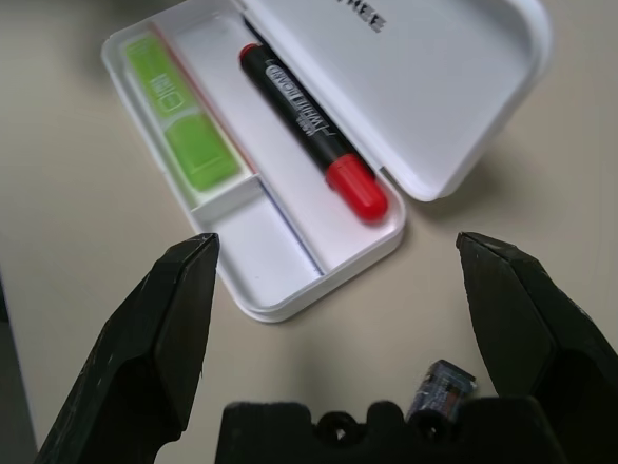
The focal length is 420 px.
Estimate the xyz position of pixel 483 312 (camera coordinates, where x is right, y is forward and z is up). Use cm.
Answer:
(4.5, 10.7, -2.1)

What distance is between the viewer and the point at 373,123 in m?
0.189

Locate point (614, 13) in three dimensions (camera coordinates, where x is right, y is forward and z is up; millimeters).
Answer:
(179, 240, 128)

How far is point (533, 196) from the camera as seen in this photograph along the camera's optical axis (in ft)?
0.651

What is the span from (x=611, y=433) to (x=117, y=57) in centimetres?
27.7

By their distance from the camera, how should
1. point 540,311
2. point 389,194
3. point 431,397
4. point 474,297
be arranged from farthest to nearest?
1. point 389,194
2. point 431,397
3. point 474,297
4. point 540,311

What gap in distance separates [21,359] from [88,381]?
14.5 centimetres

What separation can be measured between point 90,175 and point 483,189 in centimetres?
20.2

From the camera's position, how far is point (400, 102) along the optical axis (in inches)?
6.69

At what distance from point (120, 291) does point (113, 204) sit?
0.048 meters

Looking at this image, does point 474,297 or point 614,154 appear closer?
point 474,297

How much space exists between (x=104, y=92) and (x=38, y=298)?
0.124 metres

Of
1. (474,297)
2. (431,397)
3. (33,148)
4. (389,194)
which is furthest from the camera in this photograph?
(33,148)

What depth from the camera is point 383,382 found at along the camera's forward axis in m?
0.170

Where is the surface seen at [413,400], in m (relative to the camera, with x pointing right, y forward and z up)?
(0.041, 0.165, -0.066)

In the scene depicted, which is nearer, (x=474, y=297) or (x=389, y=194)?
(x=474, y=297)

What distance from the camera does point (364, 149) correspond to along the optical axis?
19.5 centimetres

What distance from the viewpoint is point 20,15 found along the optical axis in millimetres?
272

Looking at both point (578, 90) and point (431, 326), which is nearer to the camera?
point (431, 326)

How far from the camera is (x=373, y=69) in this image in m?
0.178

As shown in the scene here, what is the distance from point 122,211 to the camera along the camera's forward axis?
8.19 inches

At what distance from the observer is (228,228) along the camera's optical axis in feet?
0.646

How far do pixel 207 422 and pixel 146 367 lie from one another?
0.350ft
